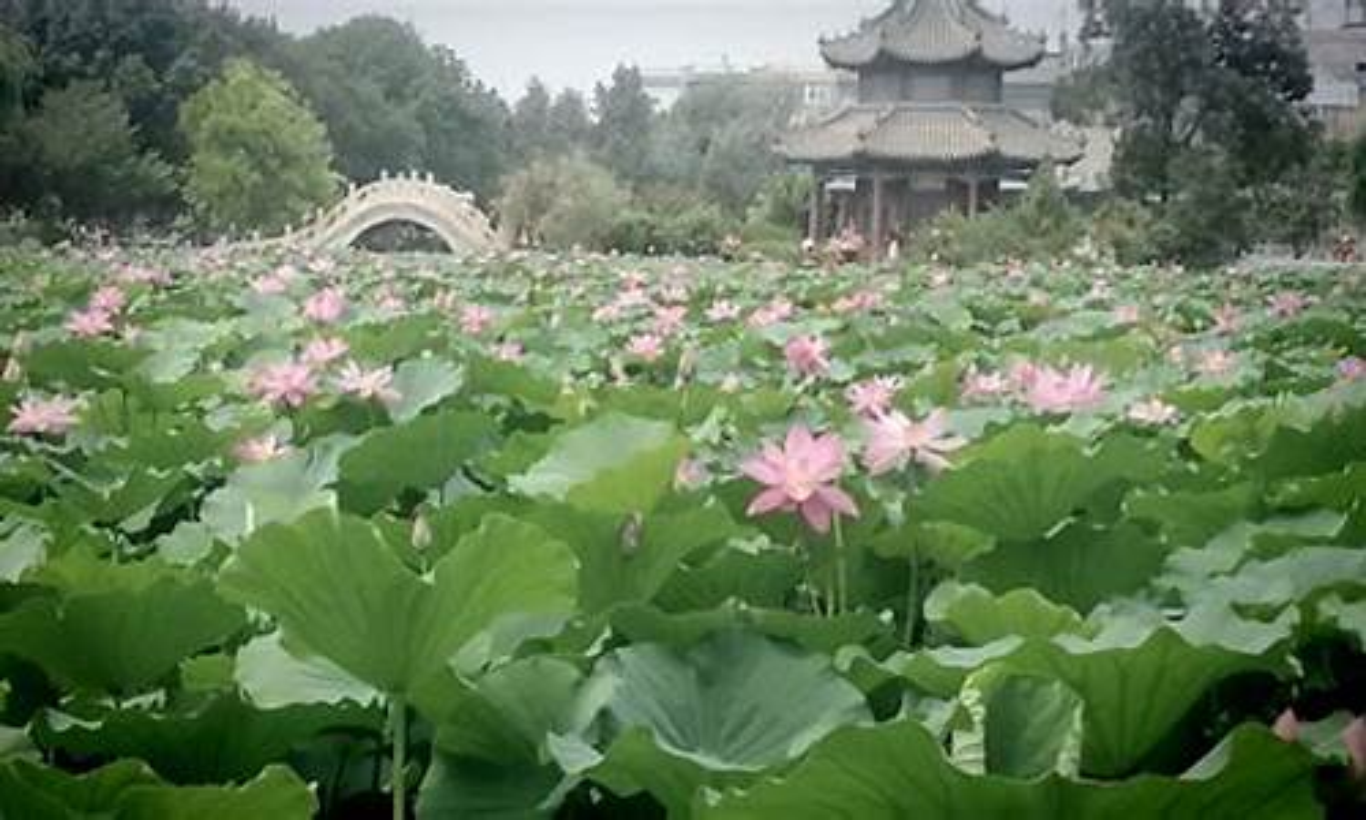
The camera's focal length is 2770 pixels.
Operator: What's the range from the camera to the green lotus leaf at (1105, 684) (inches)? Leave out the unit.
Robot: 179.0
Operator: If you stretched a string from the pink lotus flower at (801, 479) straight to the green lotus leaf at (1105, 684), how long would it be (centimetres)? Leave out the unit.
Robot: 60.5
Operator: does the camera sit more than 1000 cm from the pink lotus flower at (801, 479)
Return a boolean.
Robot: False
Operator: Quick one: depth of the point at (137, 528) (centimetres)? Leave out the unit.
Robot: 480.2
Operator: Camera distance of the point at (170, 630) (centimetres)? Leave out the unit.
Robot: 460.8
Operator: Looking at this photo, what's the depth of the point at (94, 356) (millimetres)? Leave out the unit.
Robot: 5220
